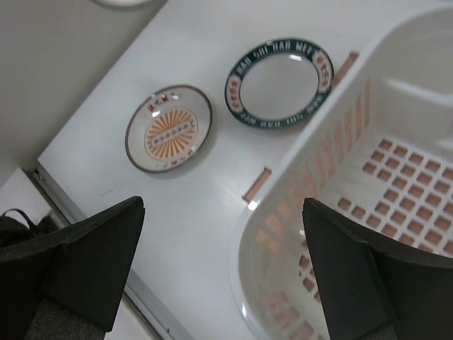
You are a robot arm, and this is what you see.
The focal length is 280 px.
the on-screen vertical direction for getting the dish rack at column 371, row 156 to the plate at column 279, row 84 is up
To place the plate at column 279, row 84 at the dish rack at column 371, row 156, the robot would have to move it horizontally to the right in the image.
